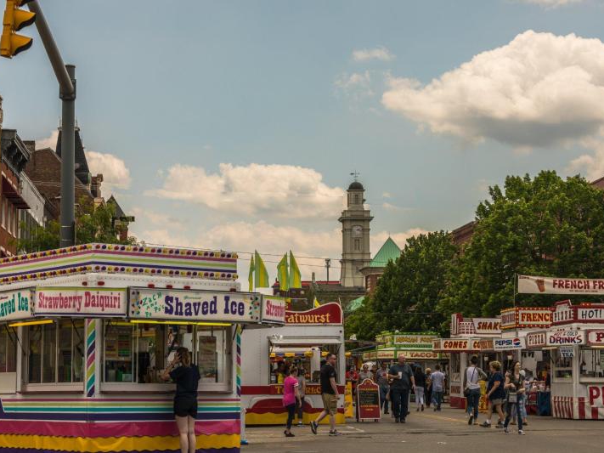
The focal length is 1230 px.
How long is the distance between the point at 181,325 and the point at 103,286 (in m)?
1.63

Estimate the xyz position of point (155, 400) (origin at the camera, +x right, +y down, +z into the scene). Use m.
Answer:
(-2.11, 2.50, 17.65)

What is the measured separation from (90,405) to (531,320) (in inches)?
1070

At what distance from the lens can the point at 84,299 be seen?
16.7 metres

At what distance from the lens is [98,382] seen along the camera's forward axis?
17.1m

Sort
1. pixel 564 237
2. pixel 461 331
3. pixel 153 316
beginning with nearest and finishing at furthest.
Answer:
pixel 153 316 < pixel 461 331 < pixel 564 237

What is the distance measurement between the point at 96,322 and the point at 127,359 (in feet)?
2.61

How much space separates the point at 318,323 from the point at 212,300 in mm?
15550

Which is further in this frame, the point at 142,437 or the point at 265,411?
the point at 265,411

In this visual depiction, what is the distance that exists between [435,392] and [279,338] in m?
14.5

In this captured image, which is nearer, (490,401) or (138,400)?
(138,400)

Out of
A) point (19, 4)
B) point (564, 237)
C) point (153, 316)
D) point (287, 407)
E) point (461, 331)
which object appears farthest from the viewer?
point (564, 237)

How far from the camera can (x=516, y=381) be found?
29420mm

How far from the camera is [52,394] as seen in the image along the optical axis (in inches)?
693

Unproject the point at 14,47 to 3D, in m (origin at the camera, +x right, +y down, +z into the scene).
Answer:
(-3.01, -1.88, 12.90)

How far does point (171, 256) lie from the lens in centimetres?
1793

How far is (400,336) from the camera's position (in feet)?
217

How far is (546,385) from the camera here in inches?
1513

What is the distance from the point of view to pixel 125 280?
57.1ft

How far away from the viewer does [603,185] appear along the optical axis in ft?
233

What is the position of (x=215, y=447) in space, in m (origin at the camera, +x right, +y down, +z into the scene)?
(-1.28, 3.27, 18.22)

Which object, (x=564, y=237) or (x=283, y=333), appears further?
(x=564, y=237)

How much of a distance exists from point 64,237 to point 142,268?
1.19 m
